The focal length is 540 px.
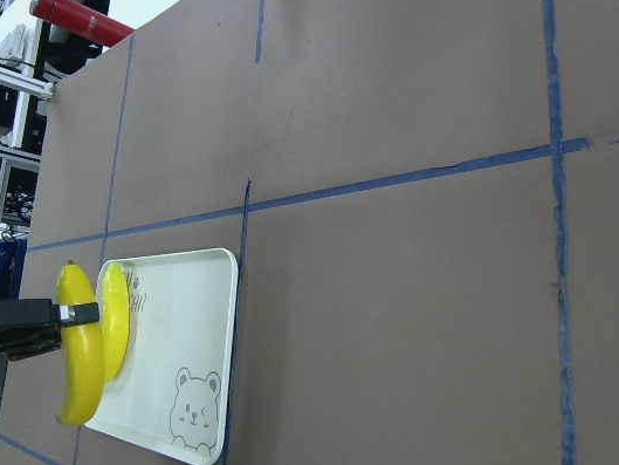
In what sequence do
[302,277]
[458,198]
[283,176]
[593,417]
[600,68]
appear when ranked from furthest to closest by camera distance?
1. [283,176]
2. [302,277]
3. [458,198]
4. [600,68]
5. [593,417]

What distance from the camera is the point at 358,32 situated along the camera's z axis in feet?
2.009

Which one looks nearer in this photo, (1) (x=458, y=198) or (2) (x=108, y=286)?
(1) (x=458, y=198)

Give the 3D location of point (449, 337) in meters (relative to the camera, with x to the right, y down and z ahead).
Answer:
(0.122, 0.092, 0.468)

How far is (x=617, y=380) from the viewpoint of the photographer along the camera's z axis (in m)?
0.371

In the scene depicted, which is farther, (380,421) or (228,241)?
(228,241)

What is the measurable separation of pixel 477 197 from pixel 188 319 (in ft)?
1.473

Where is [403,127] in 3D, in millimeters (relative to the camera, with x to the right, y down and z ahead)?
(95, -107, 544)

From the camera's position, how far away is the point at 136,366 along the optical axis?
0.832 m

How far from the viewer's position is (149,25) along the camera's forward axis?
101.9 centimetres

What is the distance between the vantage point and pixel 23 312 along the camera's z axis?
56.7 centimetres

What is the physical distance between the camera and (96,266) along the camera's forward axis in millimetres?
999

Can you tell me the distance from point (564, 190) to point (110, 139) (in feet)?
2.860

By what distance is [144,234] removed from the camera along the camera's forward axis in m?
0.891

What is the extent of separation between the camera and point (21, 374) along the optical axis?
3.815 ft

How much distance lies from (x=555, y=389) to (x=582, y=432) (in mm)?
33

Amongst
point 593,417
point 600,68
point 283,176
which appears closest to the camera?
point 593,417

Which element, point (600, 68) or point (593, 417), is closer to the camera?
point (593, 417)

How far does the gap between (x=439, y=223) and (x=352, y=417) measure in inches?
8.14

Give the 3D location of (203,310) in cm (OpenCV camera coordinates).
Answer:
(-14.2, 10.5, 73.5)

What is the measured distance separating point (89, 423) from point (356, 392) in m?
0.566

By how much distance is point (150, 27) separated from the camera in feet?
3.327

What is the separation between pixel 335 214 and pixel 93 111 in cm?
76.7
